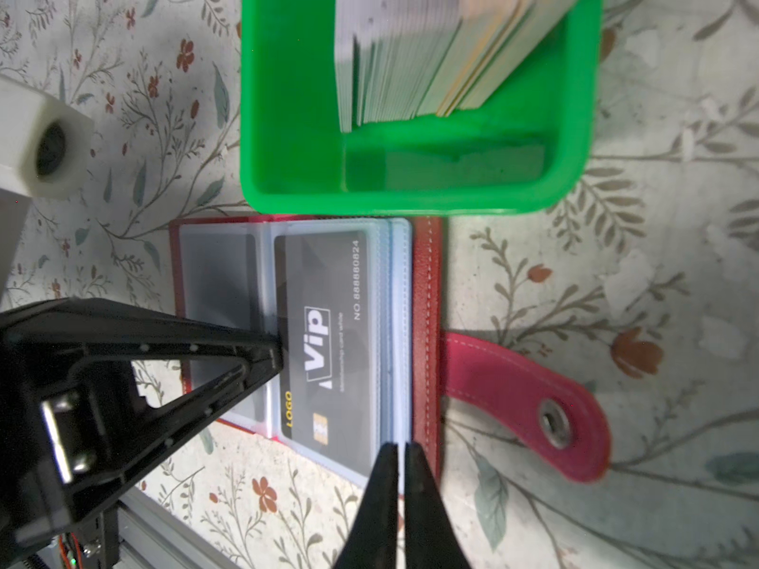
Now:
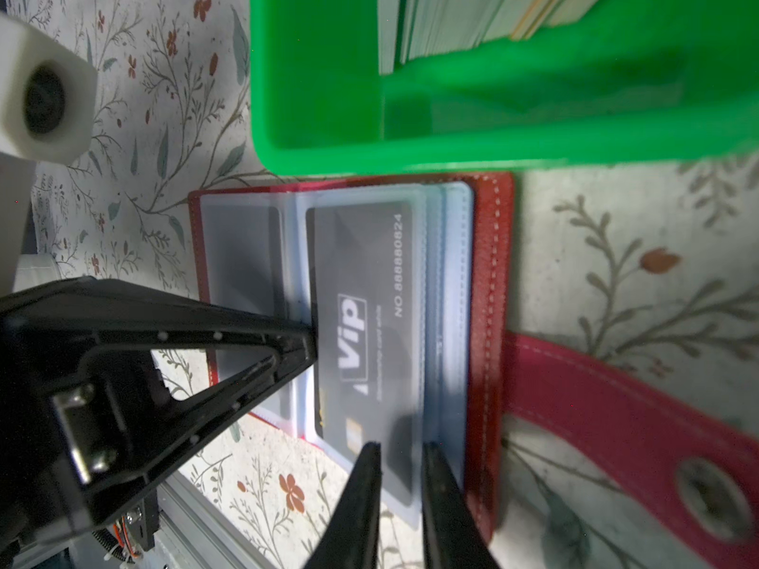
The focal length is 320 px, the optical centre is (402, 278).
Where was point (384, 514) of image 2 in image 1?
[352, 499]
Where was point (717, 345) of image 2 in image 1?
[577, 331]
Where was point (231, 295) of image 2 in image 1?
[206, 313]
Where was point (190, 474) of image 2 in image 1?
[157, 494]
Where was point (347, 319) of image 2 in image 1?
[313, 327]
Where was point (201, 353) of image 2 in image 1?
[175, 367]
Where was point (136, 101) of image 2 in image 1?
[113, 134]
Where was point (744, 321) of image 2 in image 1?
[590, 313]
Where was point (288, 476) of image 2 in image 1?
[261, 479]
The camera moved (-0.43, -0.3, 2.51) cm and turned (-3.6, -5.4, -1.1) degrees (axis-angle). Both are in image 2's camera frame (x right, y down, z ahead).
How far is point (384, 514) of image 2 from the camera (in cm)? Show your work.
Match in image 1: (352, 499)
Lens distortion: small, but non-square pixels can throw off triangulation
Depth: about 12.3 cm
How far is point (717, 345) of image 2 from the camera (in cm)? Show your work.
Match in image 1: (577, 331)
Lens distortion: small
Without the rotation = (577, 331) rotated by (3.6, 5.4, 1.1) degrees = (616, 317)
Shift in x = 616 - 717 = -101 px
Pixels from centre = 616 - 402 = 214 px
Depth = (focal length * move right - pixels from centre * move ahead) / shift = (320 * (-0.43) - 214 * 2.51) / (-101) = (-137.6 - 537.14) / (-101) = -674.74 / (-101) = 6.7 cm
